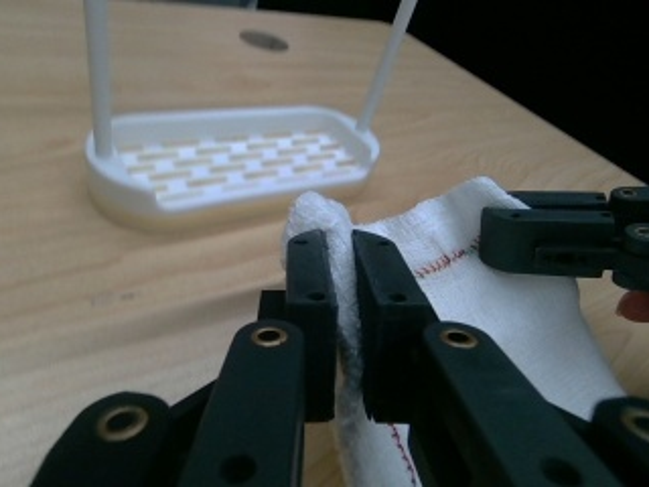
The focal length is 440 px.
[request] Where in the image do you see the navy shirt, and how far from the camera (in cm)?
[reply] I'd need a view that shows the navy shirt, and this one doesn't.
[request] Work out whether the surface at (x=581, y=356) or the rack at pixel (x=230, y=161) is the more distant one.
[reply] The rack at pixel (x=230, y=161)
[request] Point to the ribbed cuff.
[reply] I don't see the ribbed cuff anywhere in the frame.
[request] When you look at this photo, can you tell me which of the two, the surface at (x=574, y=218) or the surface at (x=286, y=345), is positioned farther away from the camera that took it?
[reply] The surface at (x=574, y=218)
